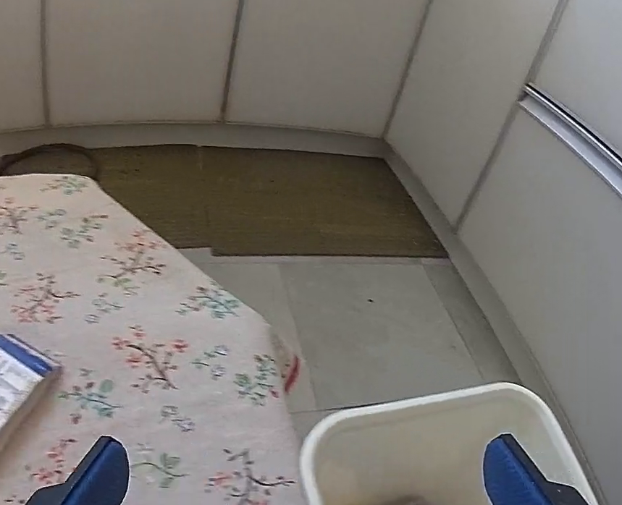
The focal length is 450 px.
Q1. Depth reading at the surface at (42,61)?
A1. 29.0 inches.

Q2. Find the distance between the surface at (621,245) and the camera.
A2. 18.3 inches.

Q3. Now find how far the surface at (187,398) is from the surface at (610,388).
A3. 20.2 inches.

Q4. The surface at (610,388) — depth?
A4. 18.3 inches.

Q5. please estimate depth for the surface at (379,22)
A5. 34.5 inches.

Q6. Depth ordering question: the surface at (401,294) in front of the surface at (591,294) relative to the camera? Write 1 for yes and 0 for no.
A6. 0

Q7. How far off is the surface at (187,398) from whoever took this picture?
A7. 10.6 inches.

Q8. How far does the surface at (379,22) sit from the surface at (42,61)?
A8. 27.8 inches.

